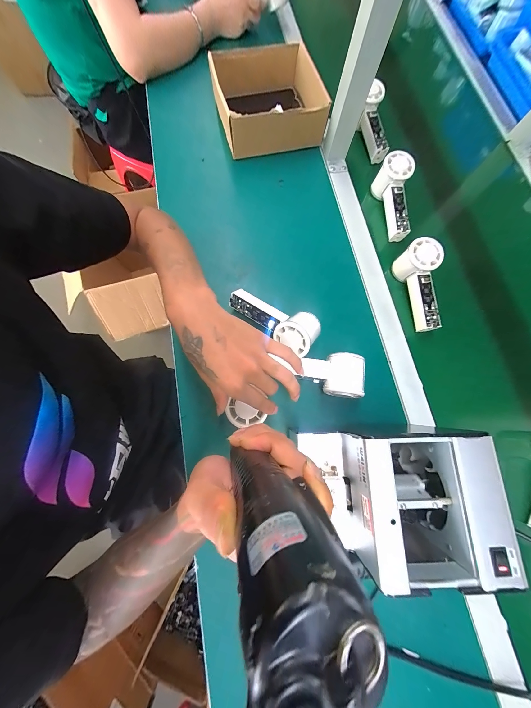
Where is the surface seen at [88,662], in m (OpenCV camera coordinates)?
(-0.500, 0.873, 0.652)

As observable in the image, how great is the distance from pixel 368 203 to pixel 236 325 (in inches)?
18.56

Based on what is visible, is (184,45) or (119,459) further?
(184,45)

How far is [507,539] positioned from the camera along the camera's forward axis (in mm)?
198

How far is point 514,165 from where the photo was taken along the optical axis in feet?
1.887

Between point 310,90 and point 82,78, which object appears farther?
point 82,78

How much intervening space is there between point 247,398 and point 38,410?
0.680ft

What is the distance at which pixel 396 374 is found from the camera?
382mm

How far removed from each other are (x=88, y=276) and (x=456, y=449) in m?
0.984

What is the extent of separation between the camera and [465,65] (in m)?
0.637

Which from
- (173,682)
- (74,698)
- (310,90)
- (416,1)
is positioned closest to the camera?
(310,90)

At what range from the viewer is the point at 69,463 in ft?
0.948

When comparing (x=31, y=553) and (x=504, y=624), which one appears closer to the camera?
(x=31, y=553)

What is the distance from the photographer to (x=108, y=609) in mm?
231

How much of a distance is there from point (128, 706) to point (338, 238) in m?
1.279

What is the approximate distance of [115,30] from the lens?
49.2 centimetres

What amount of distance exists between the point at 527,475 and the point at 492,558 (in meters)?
0.297

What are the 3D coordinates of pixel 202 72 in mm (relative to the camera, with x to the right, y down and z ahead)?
(-140, -626, 513)

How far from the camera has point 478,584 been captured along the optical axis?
193mm

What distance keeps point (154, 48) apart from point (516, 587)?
1.056 m

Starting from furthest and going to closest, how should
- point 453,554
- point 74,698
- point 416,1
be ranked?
point 416,1 > point 74,698 > point 453,554

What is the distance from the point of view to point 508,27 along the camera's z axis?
1.813ft

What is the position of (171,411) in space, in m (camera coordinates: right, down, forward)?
(-0.189, 0.115, 0.464)
